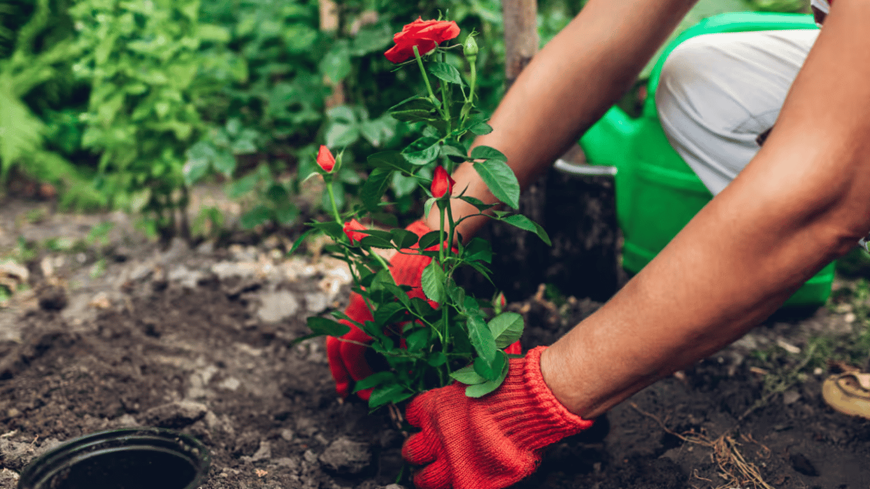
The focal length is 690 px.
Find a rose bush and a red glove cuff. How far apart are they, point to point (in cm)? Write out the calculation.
Rose bush: at (422, 254), depth ≈ 60.4 cm
Red glove cuff: at (534, 406), depth ≈ 59.5 cm
Difference in the image plane ≈ 16.3 cm
Depth difference = 60.4 − 59.5 = 0.9 cm
Total distance = √(difference in the image plane² + depth difference²) = √(16.3² + 0.9²) = 16.3 cm
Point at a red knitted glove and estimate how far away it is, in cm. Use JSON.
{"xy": [487, 430], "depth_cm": 60.9}
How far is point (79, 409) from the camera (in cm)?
73.9
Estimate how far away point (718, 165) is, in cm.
83.1
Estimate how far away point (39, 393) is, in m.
0.76
